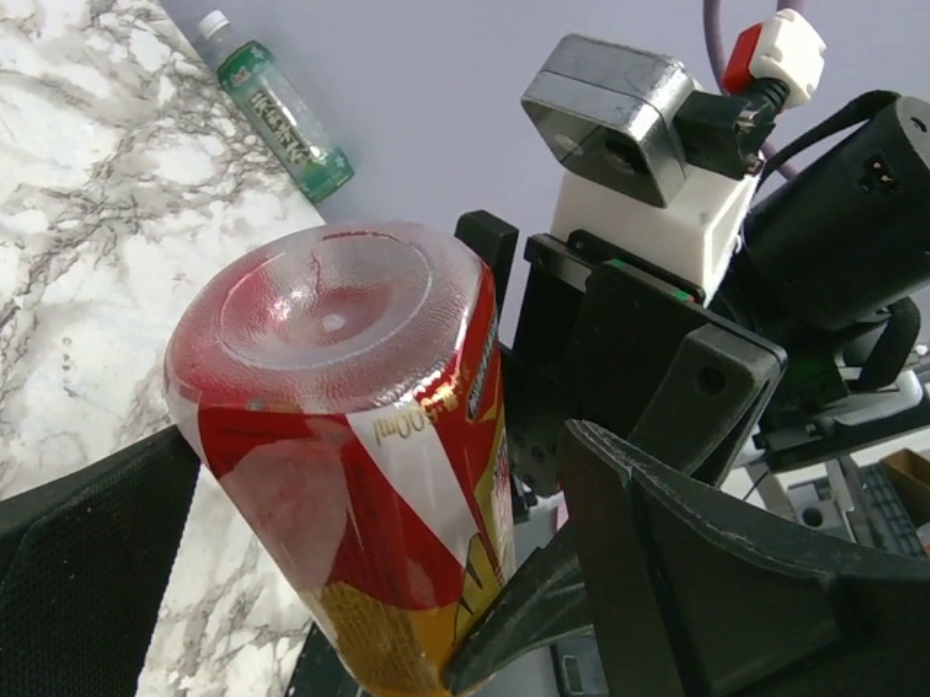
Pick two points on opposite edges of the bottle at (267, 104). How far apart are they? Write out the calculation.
True span: about 6.0 cm
Endpoints: (248, 119), (293, 86)
Span in the image = sqrt((293 - 248)^2 + (119 - 86)^2) = 56 px
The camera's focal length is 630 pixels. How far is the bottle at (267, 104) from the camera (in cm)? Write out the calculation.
Distance from the camera = focal length * true span / span in the image = 630 * 6.0 / 56 = 67.5 cm
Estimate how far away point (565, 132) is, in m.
0.179
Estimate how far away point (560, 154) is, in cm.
19.7
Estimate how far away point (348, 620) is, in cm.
15.5
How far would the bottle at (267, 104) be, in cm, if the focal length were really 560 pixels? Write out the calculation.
Distance from the camera = focal length * true span / span in the image = 560 * 6.0 / 56 = 60.0 cm
